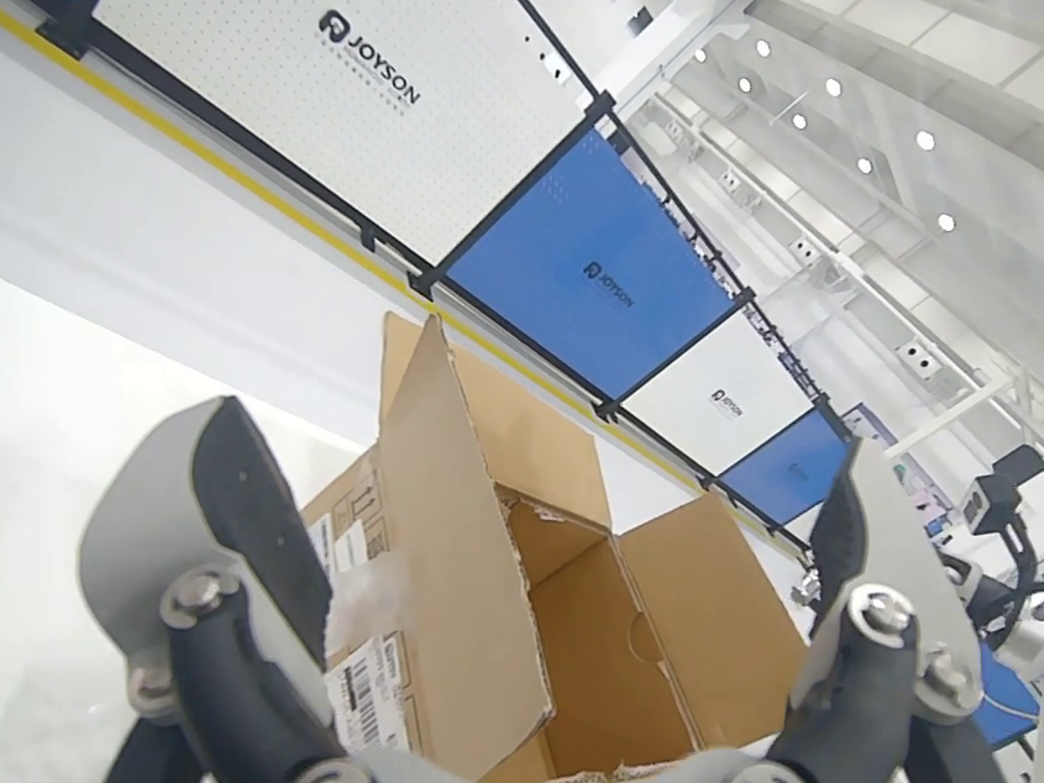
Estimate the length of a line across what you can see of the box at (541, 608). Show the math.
Real size ≈ 40.6 cm
Edge pixels: (338, 479), (749, 741)
Size in pixels = √((749 - 338)² + (741 - 479)²) = 487 px
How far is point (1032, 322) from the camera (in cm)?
704.4
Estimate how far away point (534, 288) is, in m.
2.998
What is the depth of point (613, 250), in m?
2.956
